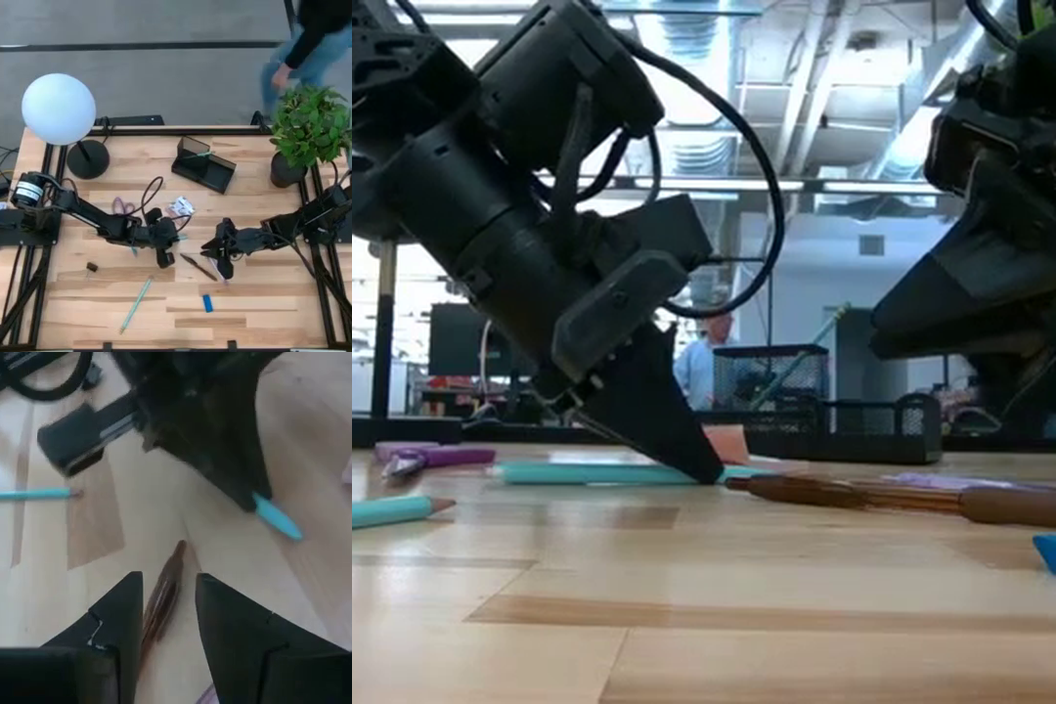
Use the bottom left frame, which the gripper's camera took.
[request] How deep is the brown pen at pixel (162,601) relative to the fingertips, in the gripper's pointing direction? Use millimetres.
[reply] 59mm
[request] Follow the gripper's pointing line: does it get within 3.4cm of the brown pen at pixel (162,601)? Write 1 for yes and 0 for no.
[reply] 0
